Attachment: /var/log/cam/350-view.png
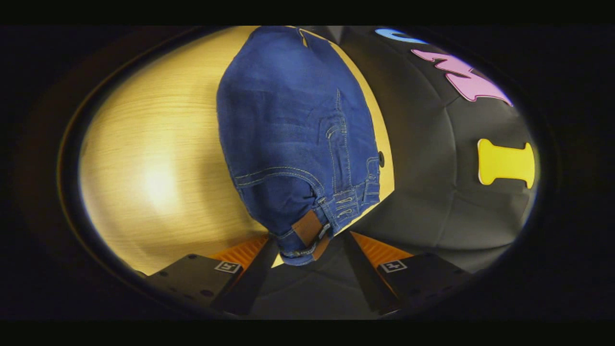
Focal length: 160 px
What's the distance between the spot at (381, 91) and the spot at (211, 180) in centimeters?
55.3cm

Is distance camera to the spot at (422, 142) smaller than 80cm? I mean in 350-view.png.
yep

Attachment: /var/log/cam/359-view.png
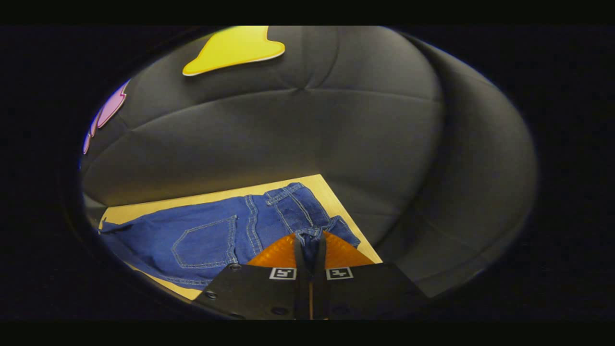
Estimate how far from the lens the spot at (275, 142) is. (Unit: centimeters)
27.1cm

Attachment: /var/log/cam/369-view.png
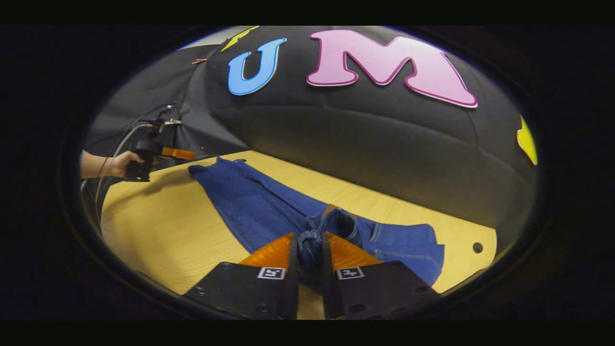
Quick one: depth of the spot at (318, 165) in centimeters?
51.6cm

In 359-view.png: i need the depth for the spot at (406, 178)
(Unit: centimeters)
33.2cm

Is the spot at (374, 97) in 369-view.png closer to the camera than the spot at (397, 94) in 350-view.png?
yep

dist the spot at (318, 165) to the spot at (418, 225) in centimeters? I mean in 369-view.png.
37.1cm

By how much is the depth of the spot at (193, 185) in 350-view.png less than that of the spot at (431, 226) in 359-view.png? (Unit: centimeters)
17.4cm

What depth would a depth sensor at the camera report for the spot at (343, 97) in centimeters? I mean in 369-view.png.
32.3cm

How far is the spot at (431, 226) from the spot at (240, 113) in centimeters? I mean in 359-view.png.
50.2cm

